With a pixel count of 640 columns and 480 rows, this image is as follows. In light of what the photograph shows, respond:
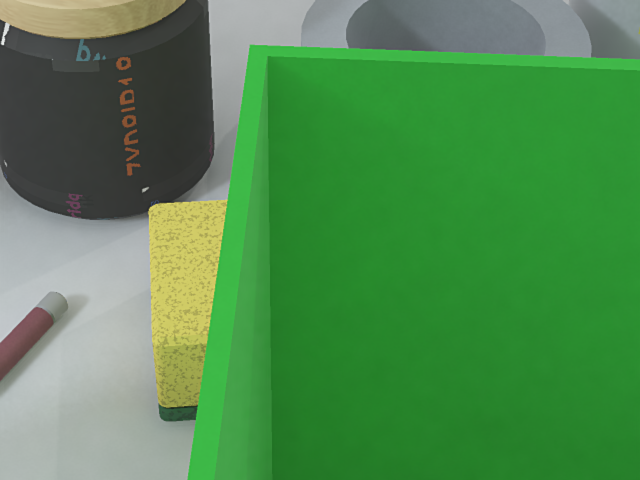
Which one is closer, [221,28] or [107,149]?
[107,149]

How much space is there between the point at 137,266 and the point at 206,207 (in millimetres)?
48

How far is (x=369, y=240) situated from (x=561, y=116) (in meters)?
0.057

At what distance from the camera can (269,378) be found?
0.353 metres

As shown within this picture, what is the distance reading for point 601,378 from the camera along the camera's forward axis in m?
0.355

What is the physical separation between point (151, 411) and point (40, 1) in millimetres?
138

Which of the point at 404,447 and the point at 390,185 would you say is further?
the point at 404,447

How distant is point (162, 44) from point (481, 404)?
0.175 m

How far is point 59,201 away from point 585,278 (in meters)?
0.230

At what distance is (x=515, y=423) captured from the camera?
369 mm

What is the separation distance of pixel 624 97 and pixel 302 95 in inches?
2.76

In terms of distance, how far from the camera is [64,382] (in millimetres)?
447

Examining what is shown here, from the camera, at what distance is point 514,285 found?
33.4cm

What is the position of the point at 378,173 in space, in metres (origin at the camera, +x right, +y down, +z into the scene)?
(0.013, -0.015, 0.312)

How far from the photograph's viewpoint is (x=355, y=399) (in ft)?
1.198

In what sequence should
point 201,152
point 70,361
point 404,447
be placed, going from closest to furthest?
point 404,447
point 70,361
point 201,152

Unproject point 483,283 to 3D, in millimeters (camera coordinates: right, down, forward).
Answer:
(40, 11, 334)

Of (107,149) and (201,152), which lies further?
(201,152)

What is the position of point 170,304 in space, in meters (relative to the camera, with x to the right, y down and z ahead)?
(-0.046, 0.020, 0.421)

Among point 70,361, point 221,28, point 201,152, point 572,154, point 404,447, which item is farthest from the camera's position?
point 221,28

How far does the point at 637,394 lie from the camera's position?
14.13 inches

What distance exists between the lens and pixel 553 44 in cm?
51.3

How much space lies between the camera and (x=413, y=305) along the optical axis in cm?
34.0
